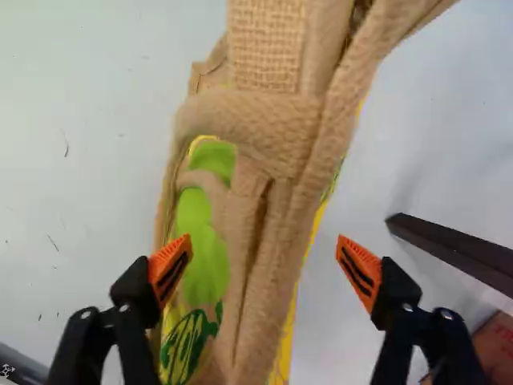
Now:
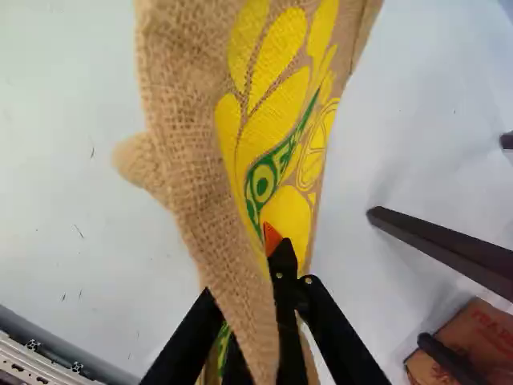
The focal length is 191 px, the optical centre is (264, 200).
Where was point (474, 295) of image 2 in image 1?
[498, 308]
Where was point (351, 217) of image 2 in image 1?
[369, 225]
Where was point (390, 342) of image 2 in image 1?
hidden
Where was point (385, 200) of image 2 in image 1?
[407, 206]
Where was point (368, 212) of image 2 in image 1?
[388, 218]
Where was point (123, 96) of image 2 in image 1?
[102, 83]
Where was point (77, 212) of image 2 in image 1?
[50, 221]
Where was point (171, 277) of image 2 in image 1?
hidden
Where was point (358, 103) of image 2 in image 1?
[379, 92]
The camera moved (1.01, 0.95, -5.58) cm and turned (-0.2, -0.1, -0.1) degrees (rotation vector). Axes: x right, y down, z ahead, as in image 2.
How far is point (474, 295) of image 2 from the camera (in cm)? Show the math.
Same point in image 1: (498, 308)
Lens distortion: too large to triangulate
Estimated depth ≈ 51.9 cm
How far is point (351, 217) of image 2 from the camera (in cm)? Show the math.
Same point in image 1: (369, 225)
Lens distortion: small
With the camera's turn undone = (369, 225) rotated by (0.2, 0.1, 0.1) degrees = (369, 225)
Shift in x = 369 - 351 = 18 px
Pixels from centre = 369 - 264 = 105 px
Depth = (focal length · move right - pixels from centre · move ahead) / shift = (191 · 1.01 - 105 · (-5.58)) / 18 = (192.91 - (-585.9)) / 18 = 778.81 / 18 = 43.3 cm
